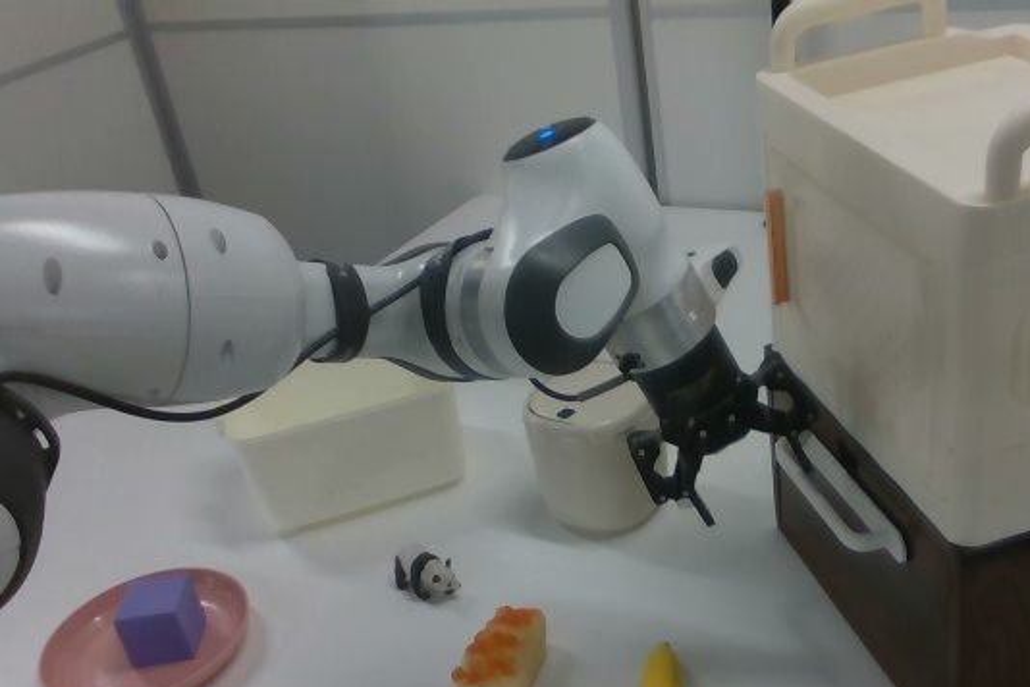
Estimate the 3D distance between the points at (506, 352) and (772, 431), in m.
0.262
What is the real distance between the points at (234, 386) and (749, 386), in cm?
42.3
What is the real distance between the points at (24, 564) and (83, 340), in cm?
10.6
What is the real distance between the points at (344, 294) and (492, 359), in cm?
10.5
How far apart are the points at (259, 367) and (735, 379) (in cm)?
39.2
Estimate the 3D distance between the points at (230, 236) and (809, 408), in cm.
48.5
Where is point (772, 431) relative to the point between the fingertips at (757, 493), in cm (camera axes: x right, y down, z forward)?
0.7, -5.0, -4.7
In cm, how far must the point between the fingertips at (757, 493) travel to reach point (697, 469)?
7.0
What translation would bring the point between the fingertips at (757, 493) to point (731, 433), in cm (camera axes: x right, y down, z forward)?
-2.5, -4.8, -4.7
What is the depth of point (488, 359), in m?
0.771
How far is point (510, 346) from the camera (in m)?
0.744
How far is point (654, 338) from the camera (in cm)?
83.2
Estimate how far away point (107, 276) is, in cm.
54.2
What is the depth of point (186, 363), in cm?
58.1
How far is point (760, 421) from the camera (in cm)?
91.4
